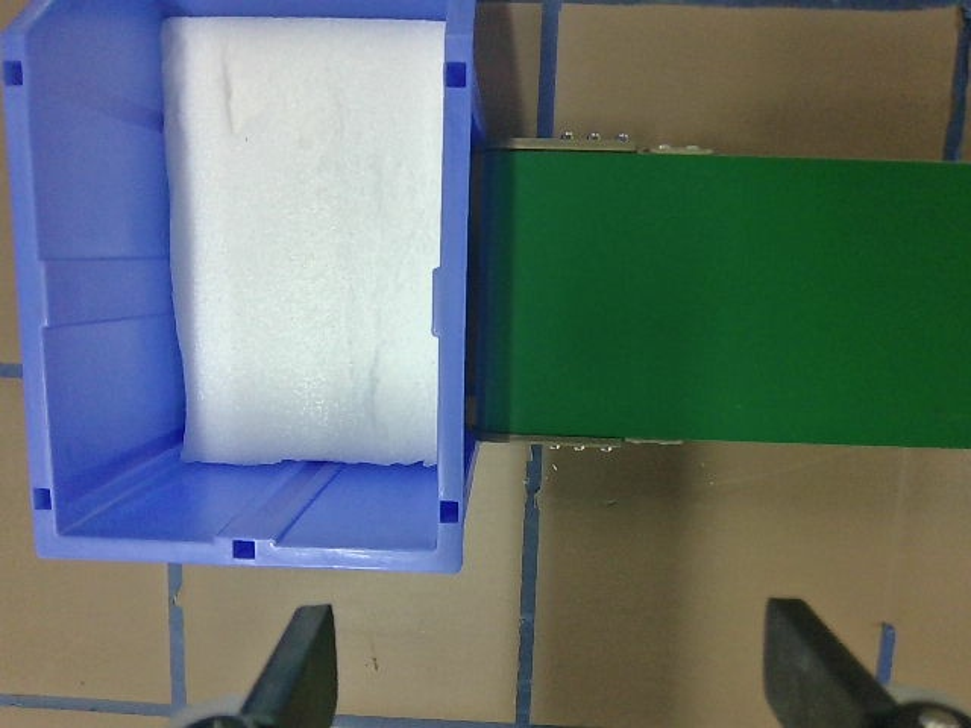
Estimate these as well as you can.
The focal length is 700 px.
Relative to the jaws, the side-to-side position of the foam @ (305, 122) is 11.6cm to the left.
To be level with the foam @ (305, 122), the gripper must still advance 25.4cm.
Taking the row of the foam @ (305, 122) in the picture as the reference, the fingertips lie below it.
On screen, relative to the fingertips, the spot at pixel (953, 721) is lower.
